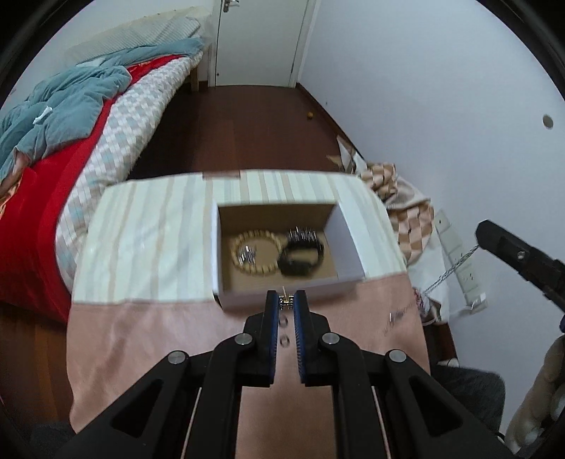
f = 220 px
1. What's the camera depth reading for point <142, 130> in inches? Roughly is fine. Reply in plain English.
Its depth is about 18 inches.
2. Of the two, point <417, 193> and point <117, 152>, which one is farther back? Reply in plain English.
Farther: point <417, 193>
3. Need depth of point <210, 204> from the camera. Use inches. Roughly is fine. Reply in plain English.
Maybe 14 inches.
